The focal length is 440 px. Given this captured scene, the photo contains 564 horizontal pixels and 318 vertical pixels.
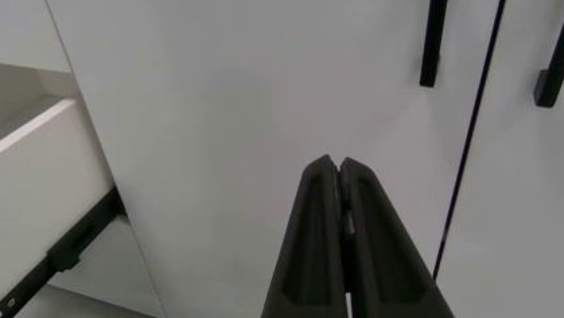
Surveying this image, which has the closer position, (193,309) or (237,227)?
(237,227)

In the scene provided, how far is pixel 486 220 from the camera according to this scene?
1.325ft

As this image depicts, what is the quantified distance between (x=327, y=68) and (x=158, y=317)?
1.850 feet

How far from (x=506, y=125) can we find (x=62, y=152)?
1.507ft

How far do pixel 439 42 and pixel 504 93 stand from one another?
0.076m

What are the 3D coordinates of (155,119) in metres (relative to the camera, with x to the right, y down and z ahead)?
(-0.134, -0.041, 0.470)

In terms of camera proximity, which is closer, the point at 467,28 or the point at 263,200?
the point at 467,28

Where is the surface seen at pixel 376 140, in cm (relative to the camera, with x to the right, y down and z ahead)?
(8.4, -1.6, 39.2)

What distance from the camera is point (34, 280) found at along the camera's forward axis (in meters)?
0.488

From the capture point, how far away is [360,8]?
0.333 meters

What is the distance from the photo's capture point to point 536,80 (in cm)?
32.1

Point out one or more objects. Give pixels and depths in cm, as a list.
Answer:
- cupboard doors [228, 103]: 42.5 cm

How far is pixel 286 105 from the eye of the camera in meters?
0.404

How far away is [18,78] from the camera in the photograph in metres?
0.775

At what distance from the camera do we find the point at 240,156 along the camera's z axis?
459mm

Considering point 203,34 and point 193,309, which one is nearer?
point 203,34

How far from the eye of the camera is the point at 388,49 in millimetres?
343

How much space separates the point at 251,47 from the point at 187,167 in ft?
0.564
